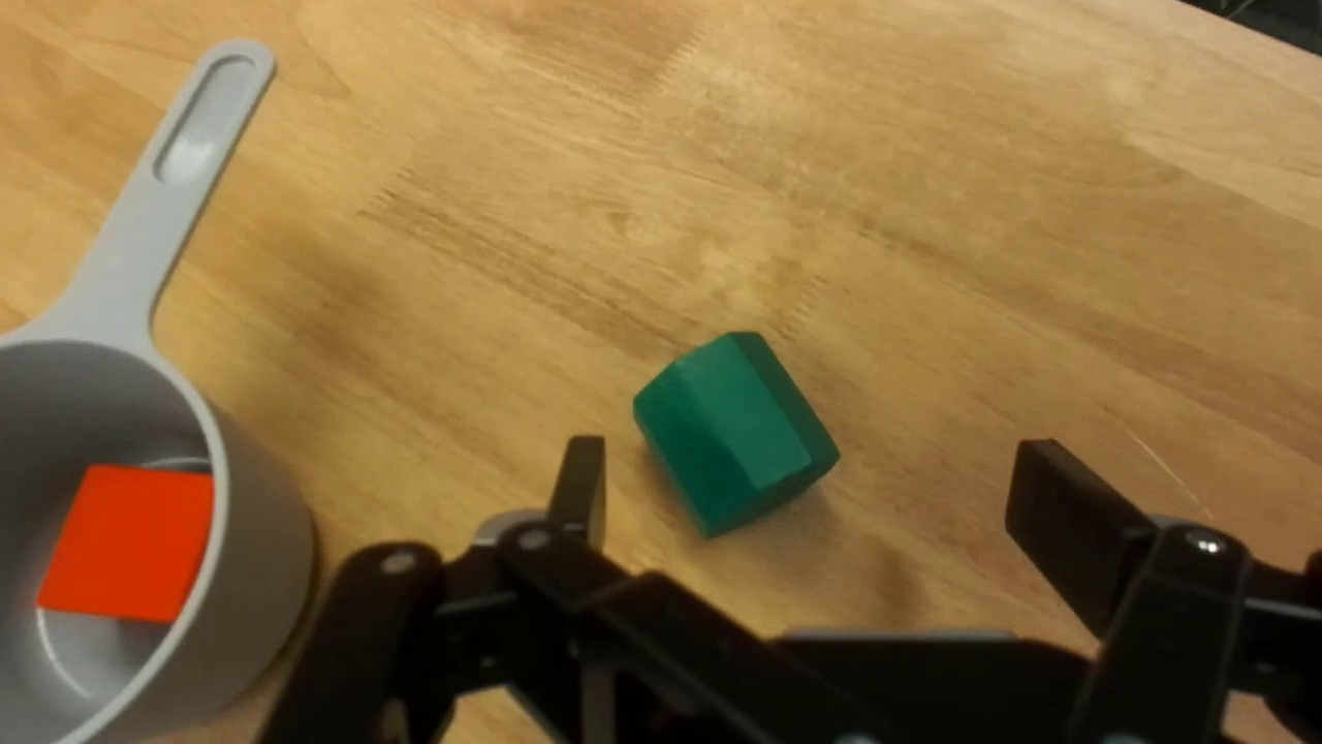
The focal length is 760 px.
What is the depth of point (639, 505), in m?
0.20
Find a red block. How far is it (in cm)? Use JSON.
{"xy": [129, 543], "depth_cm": 16.7}
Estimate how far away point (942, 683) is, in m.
0.09
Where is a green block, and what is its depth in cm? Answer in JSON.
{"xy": [736, 434], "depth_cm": 17.1}
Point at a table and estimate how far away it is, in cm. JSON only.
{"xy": [930, 208], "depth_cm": 23.7}
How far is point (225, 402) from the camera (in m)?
0.21
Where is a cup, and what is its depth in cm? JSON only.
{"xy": [264, 537], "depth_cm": 16.1}
